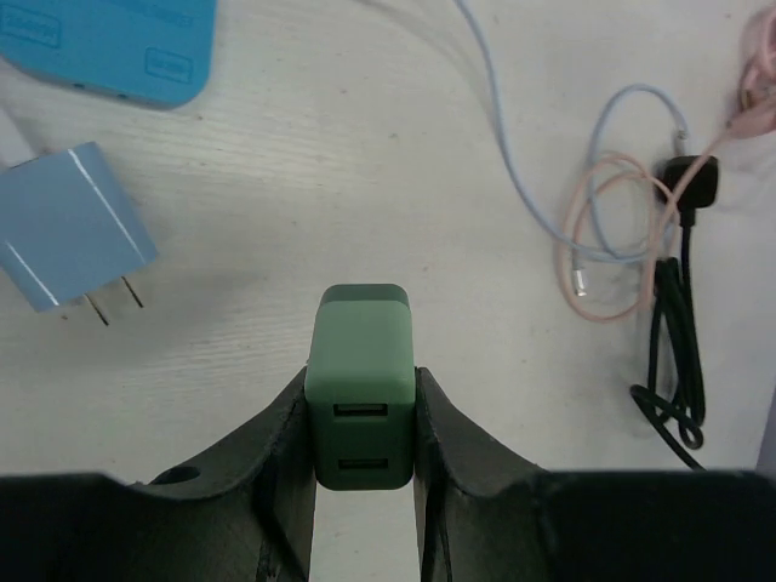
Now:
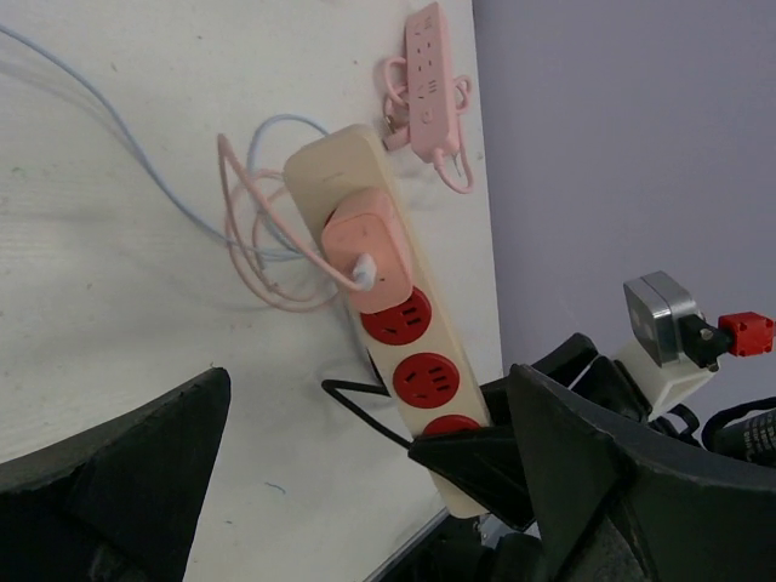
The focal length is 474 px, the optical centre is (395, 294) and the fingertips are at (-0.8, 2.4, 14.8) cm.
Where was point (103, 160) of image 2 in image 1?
[464, 130]
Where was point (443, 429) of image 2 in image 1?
out of view
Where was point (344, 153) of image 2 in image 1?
out of view
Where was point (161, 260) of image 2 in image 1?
[490, 248]
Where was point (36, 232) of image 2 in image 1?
[395, 205]
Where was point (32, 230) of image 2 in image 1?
[392, 203]
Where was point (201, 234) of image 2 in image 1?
[531, 222]
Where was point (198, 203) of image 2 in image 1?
[535, 185]
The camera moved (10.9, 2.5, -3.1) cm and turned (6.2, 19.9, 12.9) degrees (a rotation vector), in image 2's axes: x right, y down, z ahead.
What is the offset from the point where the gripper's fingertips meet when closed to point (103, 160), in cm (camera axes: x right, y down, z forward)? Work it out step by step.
Same point in image 1: (464, 130)
Lens distortion: small
Without the rotation = (464, 130) rotated by (-6.2, -19.9, -12.9) degrees = (266, 190)
Disparity in x = 266 - 103 = 163 px
Pixels from centre = 266 - 395 = -129 px
Depth = (focal length * move right - pixels from centre * move ahead) / disparity = (474 * 10.9 - (-129) * (-3.1)) / 163 = (5166.6 - 399.9) / 163 = 4766.7 / 163 = 29.2 cm
Right of the camera ~ -18.2 cm
Down from the camera ~ -8.4 cm
Offset = (right, down, depth) - fingertips = (-18.2, -8.4, 29.2) - (-0.8, 2.4, 14.8) = (-17.4, -10.8, 14.4) cm
Is that point where the fingertips would close? no
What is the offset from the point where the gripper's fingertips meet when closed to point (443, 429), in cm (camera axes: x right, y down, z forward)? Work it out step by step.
Same point in image 1: out of view, so can't triangulate
Depth by eye ~ 27.4 cm
Right of the camera = (x - centre x) * depth / focal length = (443 - 395) * 27.4 / 474 = 2.8 cm
Down from the camera = (y - centre y) * depth / focal length = (429 - 294) * 27.4 / 474 = 7.8 cm
Offset = (right, down, depth) - fingertips = (2.8, 7.8, 27.4) - (-0.8, 2.4, 14.8) = (3.6, 5.4, 12.6) cm
Is that point where the fingertips would close? no
